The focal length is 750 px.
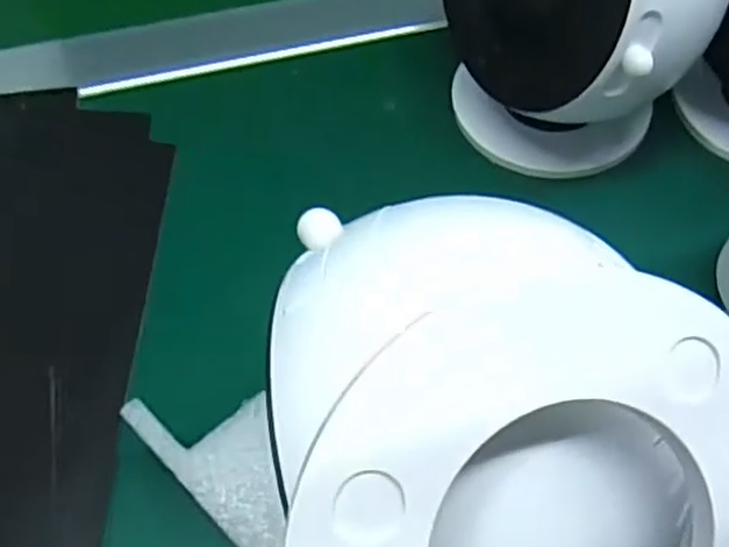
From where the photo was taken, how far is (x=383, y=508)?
107 mm

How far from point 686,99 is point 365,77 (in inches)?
5.58

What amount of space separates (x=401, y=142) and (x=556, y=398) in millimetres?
223

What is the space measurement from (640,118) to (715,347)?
21.2cm

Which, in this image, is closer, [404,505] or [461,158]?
[404,505]

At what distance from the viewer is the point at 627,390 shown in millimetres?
111

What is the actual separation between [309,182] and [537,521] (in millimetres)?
211

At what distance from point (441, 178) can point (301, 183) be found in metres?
0.06

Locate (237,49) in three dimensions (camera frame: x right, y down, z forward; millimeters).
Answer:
(-57, -105, 363)

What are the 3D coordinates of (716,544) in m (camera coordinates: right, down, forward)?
(0.057, 0.044, 0.114)

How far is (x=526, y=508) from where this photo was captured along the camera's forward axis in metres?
0.13

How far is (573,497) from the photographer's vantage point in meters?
0.13

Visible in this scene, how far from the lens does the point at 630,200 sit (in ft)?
0.95

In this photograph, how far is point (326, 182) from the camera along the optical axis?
317 millimetres

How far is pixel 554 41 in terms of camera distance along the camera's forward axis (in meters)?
0.24

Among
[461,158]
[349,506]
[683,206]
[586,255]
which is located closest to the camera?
[349,506]

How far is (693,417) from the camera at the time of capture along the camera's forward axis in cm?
11.2

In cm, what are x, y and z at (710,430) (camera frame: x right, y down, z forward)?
(5.5, 2.5, 11.3)

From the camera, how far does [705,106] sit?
30.3 centimetres

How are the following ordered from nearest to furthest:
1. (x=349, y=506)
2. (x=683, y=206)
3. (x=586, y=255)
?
(x=349, y=506), (x=586, y=255), (x=683, y=206)

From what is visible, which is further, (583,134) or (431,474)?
(583,134)

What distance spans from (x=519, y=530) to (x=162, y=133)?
9.89 inches

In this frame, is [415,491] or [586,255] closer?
[415,491]
